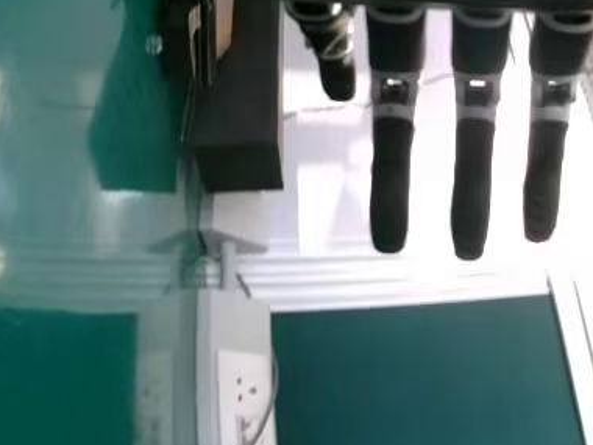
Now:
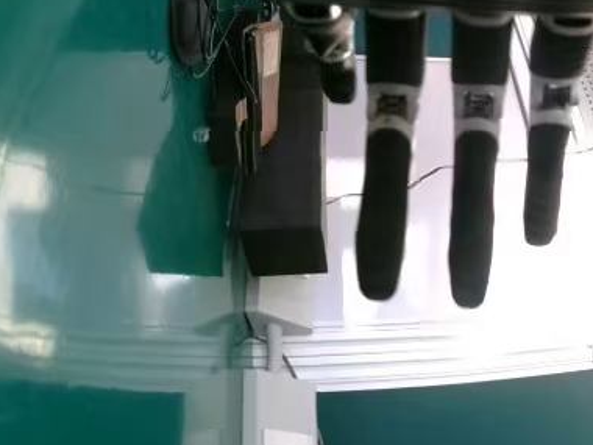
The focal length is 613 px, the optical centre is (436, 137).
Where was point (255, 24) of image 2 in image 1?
out of view
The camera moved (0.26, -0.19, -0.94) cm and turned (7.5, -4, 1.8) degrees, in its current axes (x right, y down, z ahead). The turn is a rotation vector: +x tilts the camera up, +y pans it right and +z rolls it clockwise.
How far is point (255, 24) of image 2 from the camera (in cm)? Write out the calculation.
Match in image 1: out of view, so can't triangulate
Estimated depth ≈ 54.5 cm
